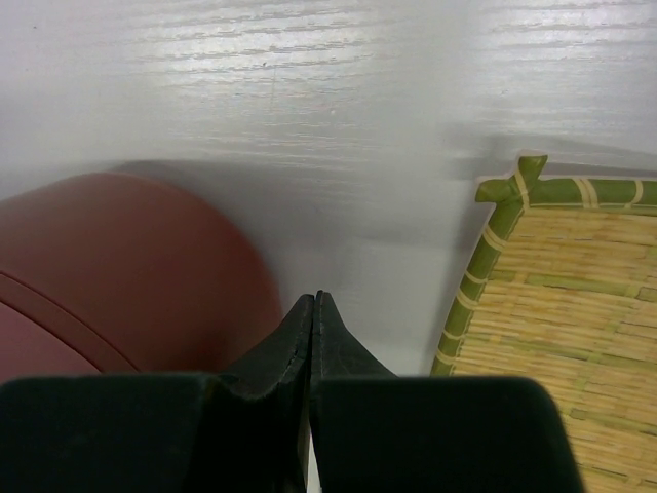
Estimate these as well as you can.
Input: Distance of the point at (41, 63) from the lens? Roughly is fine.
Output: 18 cm from the camera.
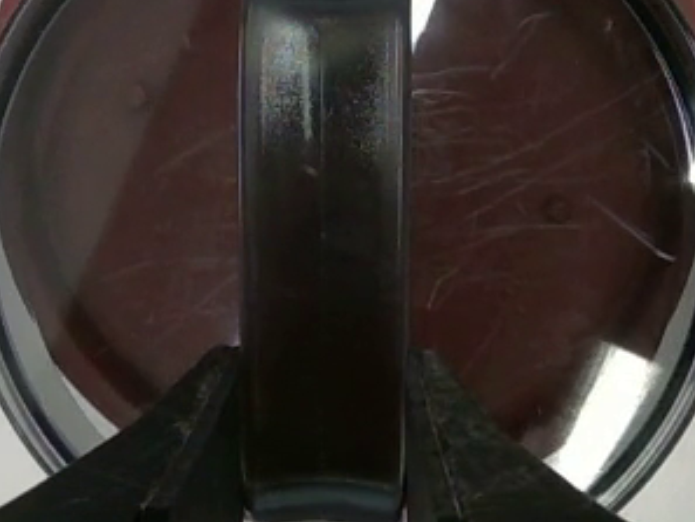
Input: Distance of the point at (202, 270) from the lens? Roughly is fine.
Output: 18 cm from the camera.
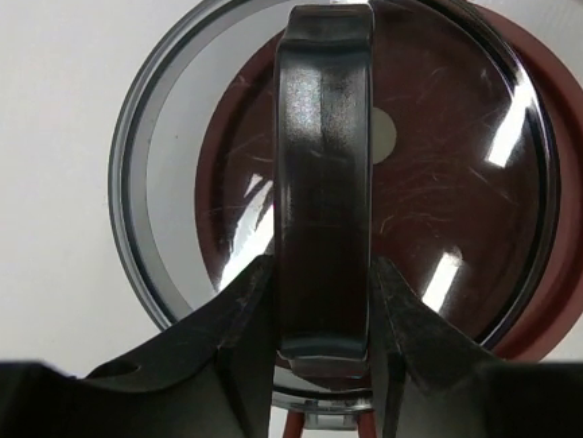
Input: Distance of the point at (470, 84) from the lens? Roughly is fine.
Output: 16 cm from the camera.
